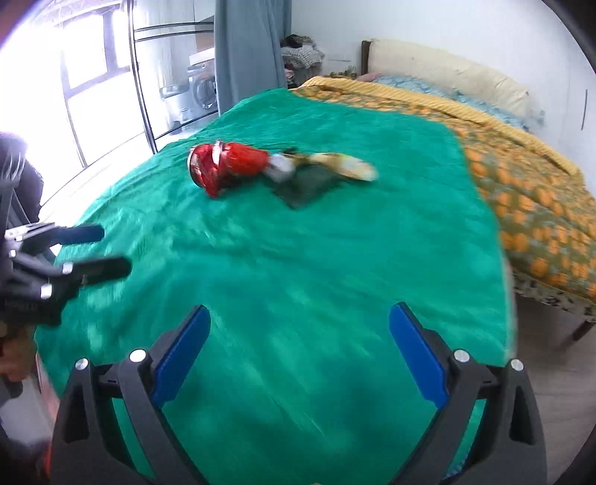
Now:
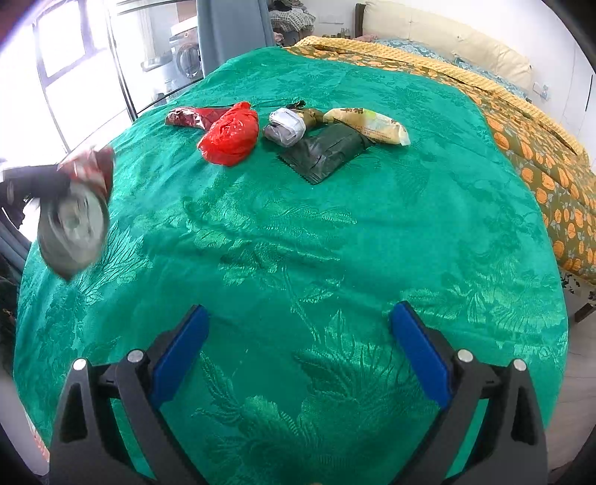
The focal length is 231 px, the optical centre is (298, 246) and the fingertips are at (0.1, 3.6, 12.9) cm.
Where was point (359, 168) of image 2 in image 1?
[331, 198]
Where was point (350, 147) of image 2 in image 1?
[326, 183]
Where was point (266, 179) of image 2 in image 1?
[261, 207]
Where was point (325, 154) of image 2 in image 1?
[306, 188]
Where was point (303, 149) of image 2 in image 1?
[290, 185]
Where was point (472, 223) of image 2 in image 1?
[417, 239]
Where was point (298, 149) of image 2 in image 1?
[287, 185]
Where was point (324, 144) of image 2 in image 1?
[307, 181]
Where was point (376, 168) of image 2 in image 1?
[344, 198]
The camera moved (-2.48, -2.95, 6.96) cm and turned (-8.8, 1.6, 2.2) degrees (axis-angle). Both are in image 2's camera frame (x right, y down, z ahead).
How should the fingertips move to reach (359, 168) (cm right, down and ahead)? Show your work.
In image 1: (331, 198)
Lens distortion: too large to triangulate
Estimated depth ≈ 18.5 cm
Right of the camera ≈ 5.2 cm
Down from the camera ≈ -6.7 cm
From the fingertips = (right, down, depth) - fingertips = (5.2, -6.7, 18.5) - (0.1, 3.6, 12.9) = (5.1, -10.3, 5.6) cm
Between the fingers? no
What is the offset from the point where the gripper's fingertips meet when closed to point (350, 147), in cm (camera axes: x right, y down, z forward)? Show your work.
In image 1: (326, 183)
Lens distortion: too large to triangulate
Estimated depth ≈ 18.6 cm
Right of the camera ≈ 4.6 cm
Down from the camera ≈ -8.8 cm
From the fingertips = (right, down, depth) - fingertips = (4.6, -8.8, 18.6) - (0.1, 3.6, 12.9) = (4.5, -12.4, 5.7) cm
Between the fingers? no
